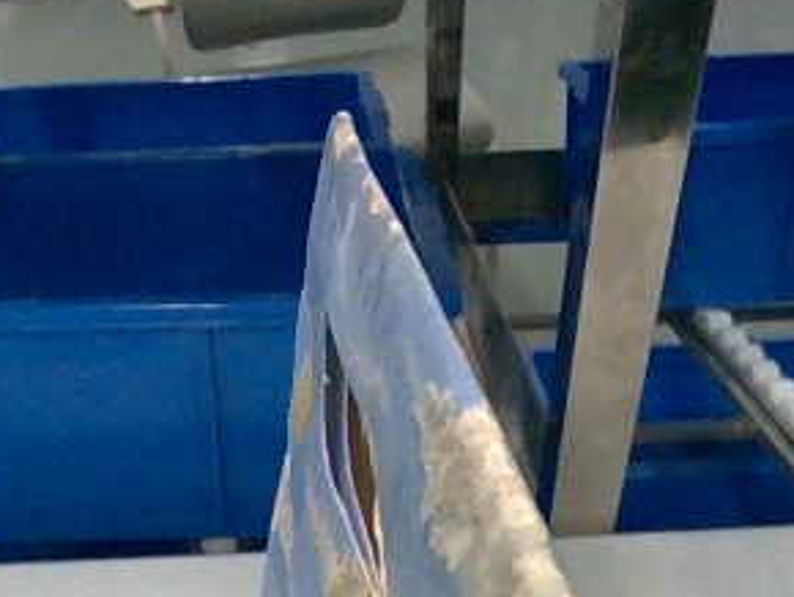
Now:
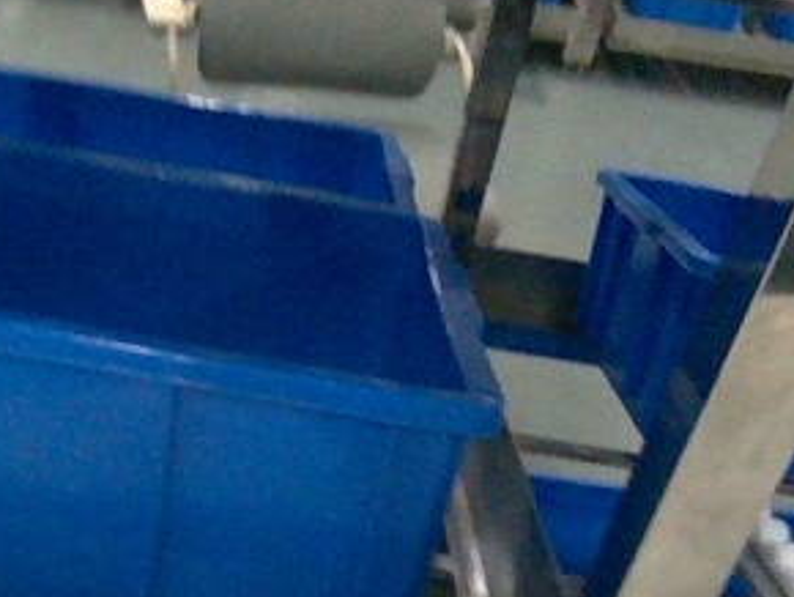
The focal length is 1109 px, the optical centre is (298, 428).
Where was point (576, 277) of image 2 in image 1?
[560, 164]
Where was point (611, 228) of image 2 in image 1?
[576, 113]
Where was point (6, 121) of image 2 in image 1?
[29, 132]
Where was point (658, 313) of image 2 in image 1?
hidden
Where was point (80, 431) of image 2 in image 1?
[143, 377]
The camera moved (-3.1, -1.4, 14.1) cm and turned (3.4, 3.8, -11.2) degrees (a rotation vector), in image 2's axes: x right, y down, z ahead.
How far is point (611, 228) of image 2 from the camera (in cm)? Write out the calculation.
Same point in image 1: (576, 113)
Lens distortion: small
Corrected for the turn = (576, 113) rotated by (-3.4, -3.8, 11.2) degrees = (544, 238)
Parallax in x = 544 − 611 = -67 px
Pixels from centre = 544 − 298 = 246 px
Depth = (focal length × move right − pixels from centre × move ahead) ÷ parallax = (1109 × (-3.1) − 246 × 14.1) ÷ (-67) = (-3437.9 − 3468.6) ÷ (-67) = -6906.5 ÷ (-67) = 103.1 cm
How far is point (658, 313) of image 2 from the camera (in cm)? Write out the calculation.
Same point in image 1: hidden, so can't triangulate
Depth ≈ 86.8 cm
